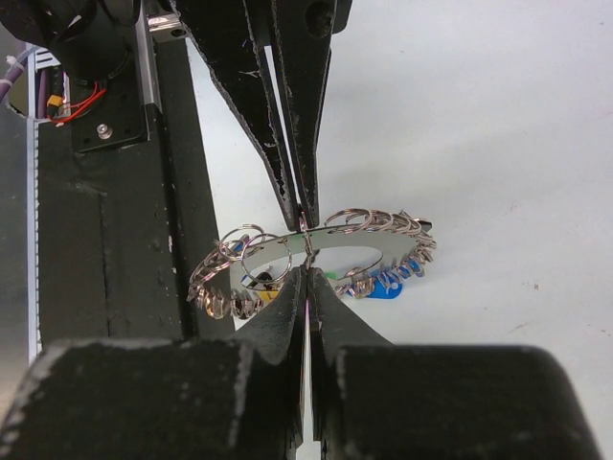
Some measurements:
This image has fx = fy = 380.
Depth-wise, the spot at pixel [379, 172] or the spot at pixel [298, 335]: which comes first?
The spot at pixel [298, 335]
I'd like the distance from the camera to the spot at pixel [574, 135].
345mm
Of the spot at pixel [462, 373] and the spot at pixel [319, 66], which is a longer way from the camera?
The spot at pixel [319, 66]
